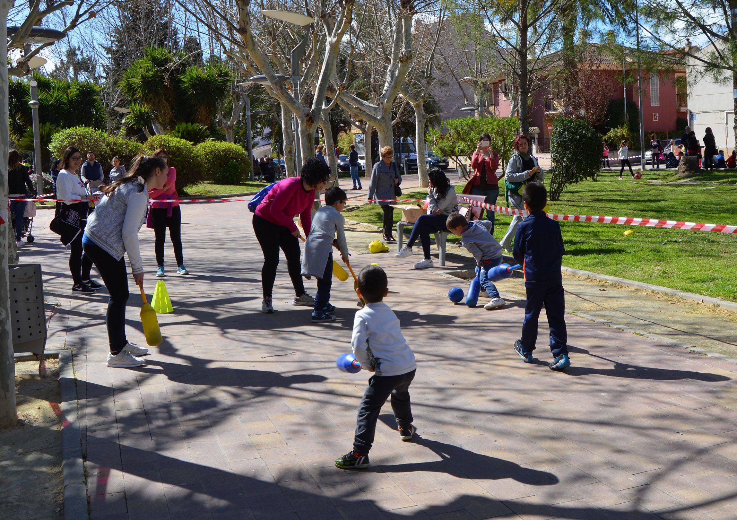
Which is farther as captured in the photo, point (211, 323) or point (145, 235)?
point (145, 235)

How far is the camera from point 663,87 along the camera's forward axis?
52.9 meters

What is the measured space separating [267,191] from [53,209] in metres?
17.6

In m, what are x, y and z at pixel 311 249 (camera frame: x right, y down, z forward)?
(-0.59, -0.11, 7.22)

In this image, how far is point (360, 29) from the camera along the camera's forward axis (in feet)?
62.8

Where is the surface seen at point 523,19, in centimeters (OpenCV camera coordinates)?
(369, -572, 1672)

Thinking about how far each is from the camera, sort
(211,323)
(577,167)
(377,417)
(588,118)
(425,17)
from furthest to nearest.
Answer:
(588,118) > (425,17) > (577,167) > (211,323) > (377,417)

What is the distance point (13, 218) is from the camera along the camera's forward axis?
12008 millimetres

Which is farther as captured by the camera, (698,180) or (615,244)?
(698,180)

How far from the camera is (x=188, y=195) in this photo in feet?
85.6

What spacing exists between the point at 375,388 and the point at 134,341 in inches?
138

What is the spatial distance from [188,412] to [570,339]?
3.51 meters

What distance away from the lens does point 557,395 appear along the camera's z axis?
503 centimetres

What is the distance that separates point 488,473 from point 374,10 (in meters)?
18.3

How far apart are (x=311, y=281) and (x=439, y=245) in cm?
207

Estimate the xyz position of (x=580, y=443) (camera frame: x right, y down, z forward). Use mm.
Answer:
(1268, 1100, 4203)

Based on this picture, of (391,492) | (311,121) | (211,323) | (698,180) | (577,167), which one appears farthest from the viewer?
(698,180)

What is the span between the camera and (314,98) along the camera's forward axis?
1503 cm

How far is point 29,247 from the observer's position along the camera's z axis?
45.2ft

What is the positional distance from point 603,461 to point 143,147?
26.2 meters

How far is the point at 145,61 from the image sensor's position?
3284 centimetres

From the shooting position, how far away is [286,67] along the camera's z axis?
2144 cm

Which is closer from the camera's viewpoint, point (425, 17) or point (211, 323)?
point (211, 323)
